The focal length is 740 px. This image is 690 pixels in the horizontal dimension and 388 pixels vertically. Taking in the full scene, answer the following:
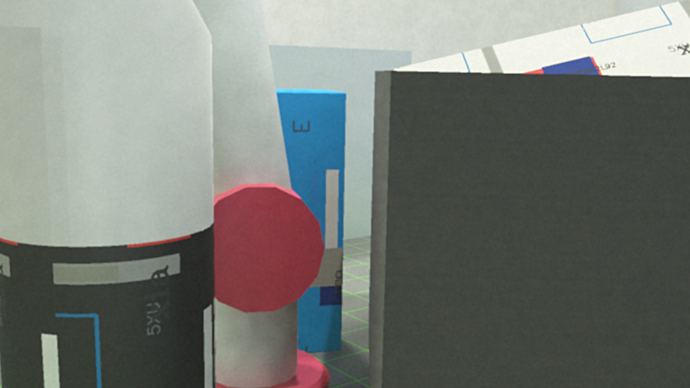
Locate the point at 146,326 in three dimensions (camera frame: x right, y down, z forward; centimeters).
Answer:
(-7.6, 5.0, 28.0)

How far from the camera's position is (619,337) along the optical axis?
0.805 ft

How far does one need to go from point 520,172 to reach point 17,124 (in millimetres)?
176

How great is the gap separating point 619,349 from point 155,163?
0.176 m

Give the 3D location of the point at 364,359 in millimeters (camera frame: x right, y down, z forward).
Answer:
(15, 128, 569)

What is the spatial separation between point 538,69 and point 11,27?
33.1cm

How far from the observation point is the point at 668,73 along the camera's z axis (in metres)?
0.463

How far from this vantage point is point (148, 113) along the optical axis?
10.57 inches

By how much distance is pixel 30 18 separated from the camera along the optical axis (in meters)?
0.256

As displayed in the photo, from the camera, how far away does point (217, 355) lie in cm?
43.6

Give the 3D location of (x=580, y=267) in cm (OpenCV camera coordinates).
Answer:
(7.8, 2.4, 24.2)

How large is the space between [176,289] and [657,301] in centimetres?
17.5

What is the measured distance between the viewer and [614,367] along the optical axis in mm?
247

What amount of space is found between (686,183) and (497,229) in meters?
0.062

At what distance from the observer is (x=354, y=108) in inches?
37.45

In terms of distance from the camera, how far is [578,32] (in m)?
0.496

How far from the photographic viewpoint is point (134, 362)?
28.0 cm
